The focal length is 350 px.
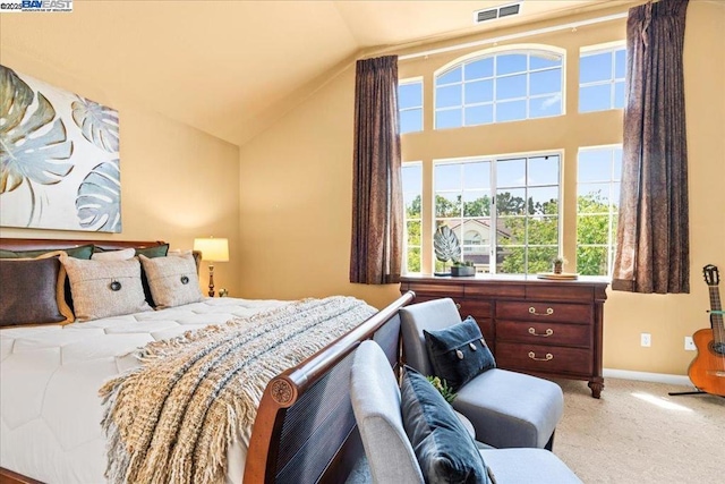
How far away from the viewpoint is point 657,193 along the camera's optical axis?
2.82m

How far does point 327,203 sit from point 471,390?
2.65 m

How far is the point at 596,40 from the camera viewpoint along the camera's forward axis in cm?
313

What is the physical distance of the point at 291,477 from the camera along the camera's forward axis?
3.55 feet

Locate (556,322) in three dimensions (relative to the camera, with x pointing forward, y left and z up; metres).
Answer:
(2.79, -1.56, -0.65)

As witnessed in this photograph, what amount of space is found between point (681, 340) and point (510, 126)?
7.74ft

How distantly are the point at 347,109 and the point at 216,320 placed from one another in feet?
9.07

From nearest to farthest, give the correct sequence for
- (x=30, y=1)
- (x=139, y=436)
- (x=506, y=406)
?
(x=139, y=436), (x=506, y=406), (x=30, y=1)

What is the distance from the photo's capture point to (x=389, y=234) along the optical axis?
142 inches

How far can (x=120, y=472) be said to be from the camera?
41.8 inches

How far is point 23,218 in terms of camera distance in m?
2.27

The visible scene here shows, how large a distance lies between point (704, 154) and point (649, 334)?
5.09 ft

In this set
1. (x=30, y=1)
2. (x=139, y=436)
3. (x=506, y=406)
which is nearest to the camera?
(x=139, y=436)

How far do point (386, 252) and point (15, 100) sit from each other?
9.89 ft

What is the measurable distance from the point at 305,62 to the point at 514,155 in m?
2.30

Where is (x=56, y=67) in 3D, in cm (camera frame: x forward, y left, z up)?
(243, 215, 122)

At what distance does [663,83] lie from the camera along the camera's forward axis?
2832mm

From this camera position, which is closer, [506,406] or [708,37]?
[506,406]

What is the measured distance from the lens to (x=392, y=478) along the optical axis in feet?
2.58

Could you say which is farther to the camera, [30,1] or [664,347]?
[664,347]

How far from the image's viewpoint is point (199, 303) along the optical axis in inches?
103

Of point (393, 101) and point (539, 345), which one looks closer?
point (539, 345)

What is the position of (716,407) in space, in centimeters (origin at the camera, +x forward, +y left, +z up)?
(251, -256, -120)
